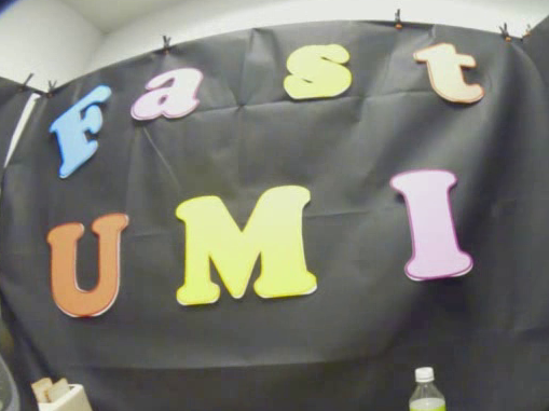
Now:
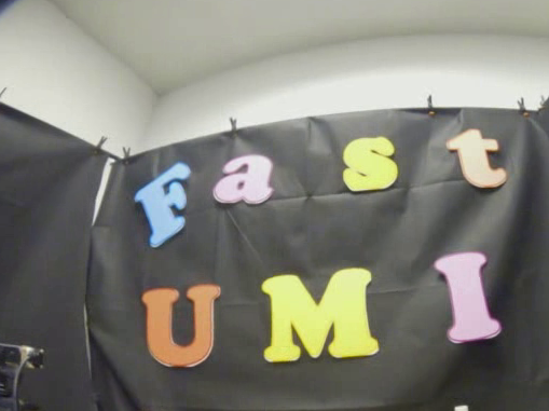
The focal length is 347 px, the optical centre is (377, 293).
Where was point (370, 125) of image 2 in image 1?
[323, 34]
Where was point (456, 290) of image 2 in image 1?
[417, 215]
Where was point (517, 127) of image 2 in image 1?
[498, 49]
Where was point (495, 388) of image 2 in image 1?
[462, 340]
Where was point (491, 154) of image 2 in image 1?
[466, 70]
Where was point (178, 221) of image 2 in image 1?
[91, 146]
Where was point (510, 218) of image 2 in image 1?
[486, 139]
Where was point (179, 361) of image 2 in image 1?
[85, 310]
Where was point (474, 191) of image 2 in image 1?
[443, 105]
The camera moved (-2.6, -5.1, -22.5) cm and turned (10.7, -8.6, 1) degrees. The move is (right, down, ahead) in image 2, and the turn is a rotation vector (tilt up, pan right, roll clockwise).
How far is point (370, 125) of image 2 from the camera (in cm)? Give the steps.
In image 1: (323, 34)
Lens distortion: too large to triangulate
Depth ≈ 127.1 cm
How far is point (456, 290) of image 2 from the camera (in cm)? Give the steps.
In image 1: (417, 215)
Lens distortion: too large to triangulate
Depth ≈ 105.4 cm
